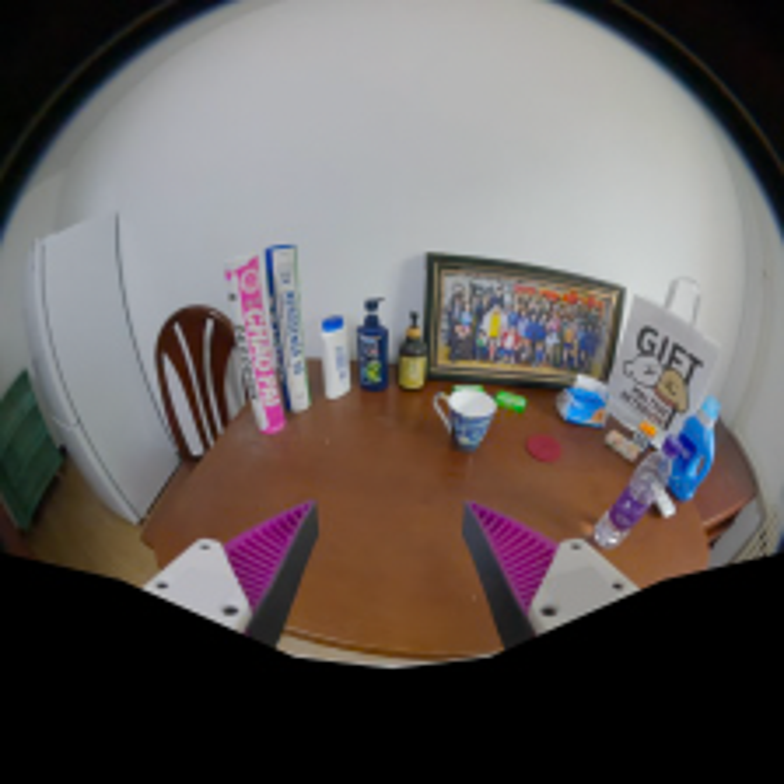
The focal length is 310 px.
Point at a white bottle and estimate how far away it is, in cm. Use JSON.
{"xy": [337, 372], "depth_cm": 74.6}
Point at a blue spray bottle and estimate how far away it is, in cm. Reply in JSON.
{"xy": [372, 337], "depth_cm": 72.2}
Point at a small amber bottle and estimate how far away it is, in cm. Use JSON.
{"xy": [411, 365], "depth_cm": 76.4}
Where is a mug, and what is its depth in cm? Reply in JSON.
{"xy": [470, 418], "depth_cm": 54.4}
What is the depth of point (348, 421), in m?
0.697
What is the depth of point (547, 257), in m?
0.738
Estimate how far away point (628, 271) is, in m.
0.712
